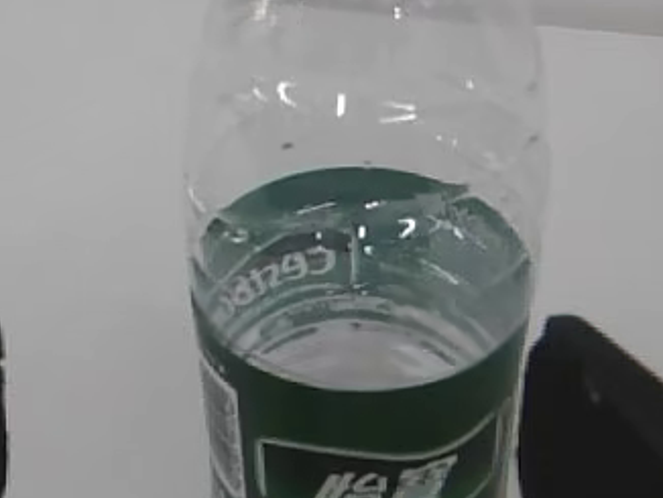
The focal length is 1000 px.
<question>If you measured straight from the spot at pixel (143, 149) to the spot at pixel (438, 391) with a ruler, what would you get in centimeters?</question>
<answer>21.5 centimeters</answer>
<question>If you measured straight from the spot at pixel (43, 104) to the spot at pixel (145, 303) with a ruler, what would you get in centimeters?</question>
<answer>12.6 centimeters</answer>
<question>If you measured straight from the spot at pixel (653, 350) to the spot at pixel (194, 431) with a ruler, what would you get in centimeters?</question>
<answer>12.2 centimeters</answer>
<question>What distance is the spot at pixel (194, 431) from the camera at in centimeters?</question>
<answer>25.2 centimeters</answer>
